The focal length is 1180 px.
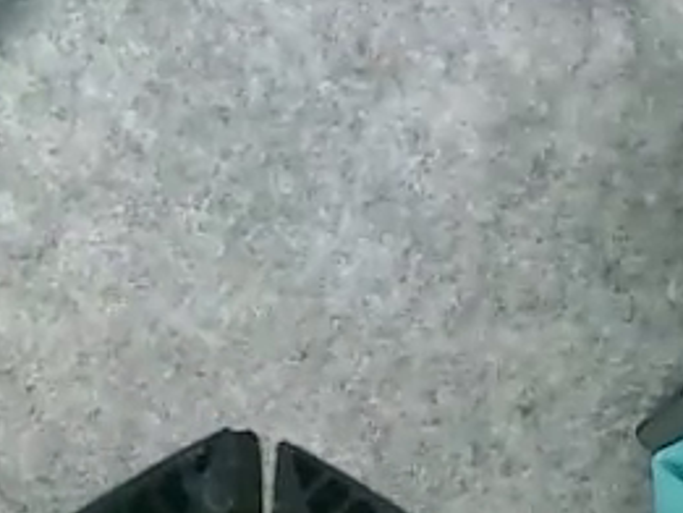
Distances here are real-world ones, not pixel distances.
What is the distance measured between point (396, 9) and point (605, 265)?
65 millimetres

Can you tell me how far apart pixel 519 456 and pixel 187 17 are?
0.362 ft

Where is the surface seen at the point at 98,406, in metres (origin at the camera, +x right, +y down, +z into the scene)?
(-0.048, 0.030, 0.233)

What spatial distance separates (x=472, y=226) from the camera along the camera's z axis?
8.94 inches

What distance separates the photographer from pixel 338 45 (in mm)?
215

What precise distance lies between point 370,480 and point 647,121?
0.090m

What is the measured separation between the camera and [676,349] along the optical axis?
0.779ft

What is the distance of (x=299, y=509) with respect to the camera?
0.399 feet

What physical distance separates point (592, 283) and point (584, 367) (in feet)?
0.058

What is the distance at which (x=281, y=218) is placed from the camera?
0.736 feet

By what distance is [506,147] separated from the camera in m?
0.223

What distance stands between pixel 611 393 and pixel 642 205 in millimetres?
40

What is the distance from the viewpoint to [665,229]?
0.230 metres

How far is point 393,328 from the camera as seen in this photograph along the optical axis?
0.232m

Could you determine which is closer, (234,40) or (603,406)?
(234,40)

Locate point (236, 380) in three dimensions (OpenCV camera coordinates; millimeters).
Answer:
(-21, 25, 233)

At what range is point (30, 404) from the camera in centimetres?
23.2

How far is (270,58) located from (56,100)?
40mm

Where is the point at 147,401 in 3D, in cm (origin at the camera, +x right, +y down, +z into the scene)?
(-3.8, 2.9, 23.3)
